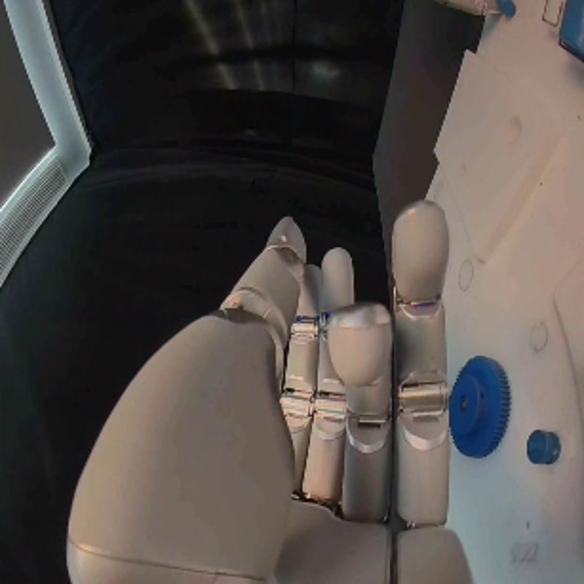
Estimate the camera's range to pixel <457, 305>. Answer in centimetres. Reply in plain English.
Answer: Looking through the camera, pixel <457, 305> is about 22.1 centimetres away.
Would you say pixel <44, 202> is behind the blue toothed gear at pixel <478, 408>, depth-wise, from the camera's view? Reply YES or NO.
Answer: YES
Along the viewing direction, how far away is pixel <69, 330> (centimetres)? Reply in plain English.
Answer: Looking through the camera, pixel <69, 330> is about 73.1 centimetres away.
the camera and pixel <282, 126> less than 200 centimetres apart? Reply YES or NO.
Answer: YES
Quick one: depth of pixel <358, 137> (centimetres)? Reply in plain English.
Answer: The distance between the lens and pixel <358, 137> is 121.5 centimetres.
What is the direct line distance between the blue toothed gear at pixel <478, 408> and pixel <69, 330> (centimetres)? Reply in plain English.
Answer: The vector from the blue toothed gear at pixel <478, 408> to pixel <69, 330> has a length of 111.7 centimetres.
